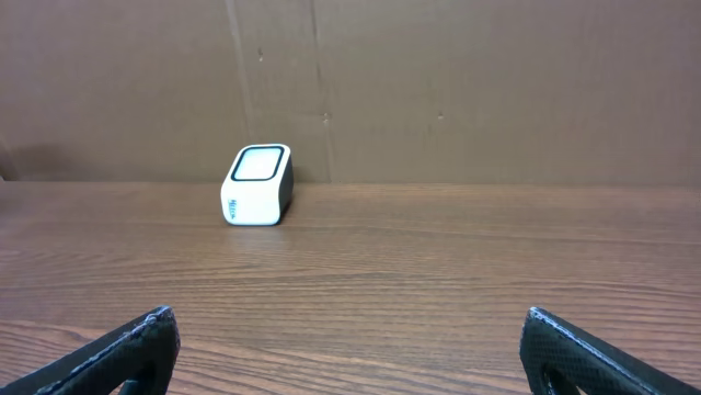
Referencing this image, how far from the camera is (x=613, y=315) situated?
326 millimetres

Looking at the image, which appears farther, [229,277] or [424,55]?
[424,55]

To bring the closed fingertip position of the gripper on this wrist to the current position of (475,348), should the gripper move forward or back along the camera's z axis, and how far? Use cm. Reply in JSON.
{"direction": "forward", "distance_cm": 21.1}

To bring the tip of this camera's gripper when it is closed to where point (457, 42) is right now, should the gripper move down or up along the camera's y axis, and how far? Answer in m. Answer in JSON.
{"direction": "up", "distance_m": 0.263}

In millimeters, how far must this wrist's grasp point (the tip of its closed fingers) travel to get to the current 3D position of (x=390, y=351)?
242

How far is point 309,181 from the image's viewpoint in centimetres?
67.3

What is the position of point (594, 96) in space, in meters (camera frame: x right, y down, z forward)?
(0.364, -0.147, 0.518)

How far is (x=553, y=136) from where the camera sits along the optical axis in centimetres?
55.3

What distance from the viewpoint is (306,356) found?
0.31 metres

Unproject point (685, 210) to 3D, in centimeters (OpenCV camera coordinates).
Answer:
(46.2, 2.0, 48.2)

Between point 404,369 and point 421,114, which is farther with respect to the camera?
point 421,114

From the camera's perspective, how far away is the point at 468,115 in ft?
1.86

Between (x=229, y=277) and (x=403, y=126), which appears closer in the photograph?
(x=229, y=277)

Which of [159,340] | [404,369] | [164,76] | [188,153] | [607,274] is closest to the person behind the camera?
[159,340]

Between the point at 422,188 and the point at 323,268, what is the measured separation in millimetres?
258

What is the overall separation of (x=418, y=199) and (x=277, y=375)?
1.172 feet

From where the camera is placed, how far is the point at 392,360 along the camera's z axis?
0.992ft

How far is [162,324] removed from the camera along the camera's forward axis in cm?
8.8

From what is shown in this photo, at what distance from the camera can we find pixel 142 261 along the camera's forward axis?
468 mm

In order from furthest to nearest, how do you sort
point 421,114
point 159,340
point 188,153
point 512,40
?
1. point 188,153
2. point 421,114
3. point 512,40
4. point 159,340

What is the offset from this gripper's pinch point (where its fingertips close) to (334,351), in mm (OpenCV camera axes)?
(-11, 104, 220)

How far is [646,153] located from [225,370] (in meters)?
0.65

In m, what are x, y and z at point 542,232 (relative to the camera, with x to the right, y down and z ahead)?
(0.255, 0.047, 0.461)

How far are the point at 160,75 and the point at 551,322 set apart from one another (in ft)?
2.41

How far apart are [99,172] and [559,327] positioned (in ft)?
3.07

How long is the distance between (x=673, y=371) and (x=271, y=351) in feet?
1.06

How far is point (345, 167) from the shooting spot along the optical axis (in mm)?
645
